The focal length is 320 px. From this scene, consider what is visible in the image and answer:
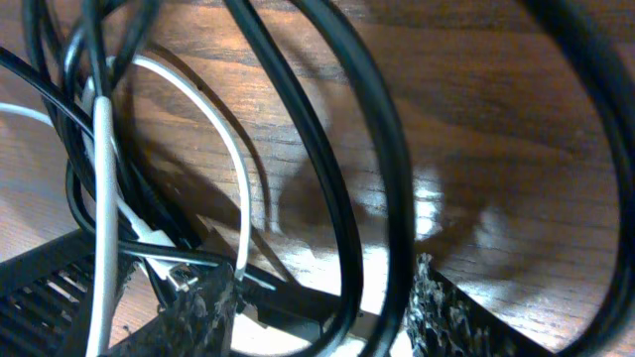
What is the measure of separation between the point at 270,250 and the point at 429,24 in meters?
0.086

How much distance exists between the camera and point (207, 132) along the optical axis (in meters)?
0.105

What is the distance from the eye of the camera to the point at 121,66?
105mm

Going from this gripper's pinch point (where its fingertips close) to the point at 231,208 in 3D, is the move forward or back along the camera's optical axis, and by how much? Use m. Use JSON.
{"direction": "forward", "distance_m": 0.020}

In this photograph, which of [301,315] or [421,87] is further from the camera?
[301,315]

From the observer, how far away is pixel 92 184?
0.124m

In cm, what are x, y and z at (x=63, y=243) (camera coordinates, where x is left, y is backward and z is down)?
(9.6, -12.2, 2.6)

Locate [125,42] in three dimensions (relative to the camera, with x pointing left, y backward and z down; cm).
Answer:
(6.0, -10.1, -4.3)

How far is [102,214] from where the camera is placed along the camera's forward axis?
96 mm

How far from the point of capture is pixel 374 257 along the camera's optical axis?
98mm

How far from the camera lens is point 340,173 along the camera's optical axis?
0.295ft

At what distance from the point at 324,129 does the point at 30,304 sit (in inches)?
4.28

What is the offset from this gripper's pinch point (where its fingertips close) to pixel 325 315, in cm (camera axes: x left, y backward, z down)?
(-0.4, -1.2, 1.1)

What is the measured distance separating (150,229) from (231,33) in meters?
0.076

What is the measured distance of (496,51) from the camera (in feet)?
0.214

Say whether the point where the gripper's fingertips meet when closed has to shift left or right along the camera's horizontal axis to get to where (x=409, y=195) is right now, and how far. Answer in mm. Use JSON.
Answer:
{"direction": "right", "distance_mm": 25}

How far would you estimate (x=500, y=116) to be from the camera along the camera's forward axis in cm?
7.0

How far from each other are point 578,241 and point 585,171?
0.058 ft

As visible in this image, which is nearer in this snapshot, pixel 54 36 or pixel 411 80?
pixel 411 80

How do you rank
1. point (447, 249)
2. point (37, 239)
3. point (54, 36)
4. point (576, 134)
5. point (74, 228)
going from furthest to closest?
point (37, 239) > point (74, 228) > point (54, 36) > point (447, 249) > point (576, 134)

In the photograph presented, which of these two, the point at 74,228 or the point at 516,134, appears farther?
the point at 74,228

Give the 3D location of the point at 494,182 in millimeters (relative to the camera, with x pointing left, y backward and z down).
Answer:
(-43, -76, 1)

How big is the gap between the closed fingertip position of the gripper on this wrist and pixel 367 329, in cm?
3.2

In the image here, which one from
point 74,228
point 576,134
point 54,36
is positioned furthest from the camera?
point 74,228

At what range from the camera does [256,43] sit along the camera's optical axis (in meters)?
0.083

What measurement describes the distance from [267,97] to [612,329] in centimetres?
10.6

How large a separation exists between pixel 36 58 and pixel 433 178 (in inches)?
5.68
